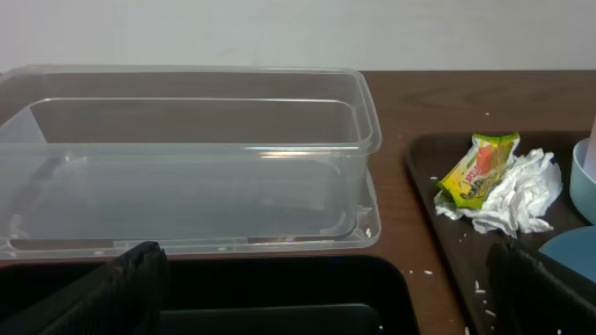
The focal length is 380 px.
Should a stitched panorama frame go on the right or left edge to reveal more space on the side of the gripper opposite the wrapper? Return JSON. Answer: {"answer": "left"}
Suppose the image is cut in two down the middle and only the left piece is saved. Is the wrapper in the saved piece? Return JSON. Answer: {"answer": "no"}
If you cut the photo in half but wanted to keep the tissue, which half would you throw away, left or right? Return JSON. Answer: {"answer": "left"}
